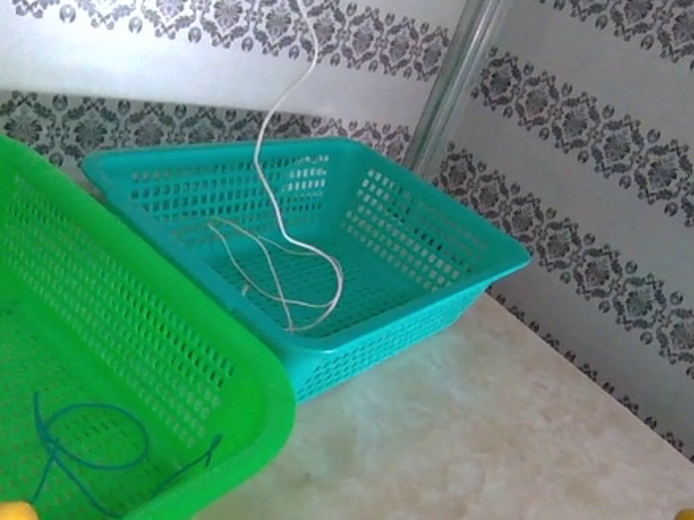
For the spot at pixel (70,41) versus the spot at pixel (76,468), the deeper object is the spot at pixel (70,41).
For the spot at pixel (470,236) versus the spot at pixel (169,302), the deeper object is the spot at pixel (470,236).
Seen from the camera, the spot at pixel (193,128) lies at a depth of 66.7 cm.
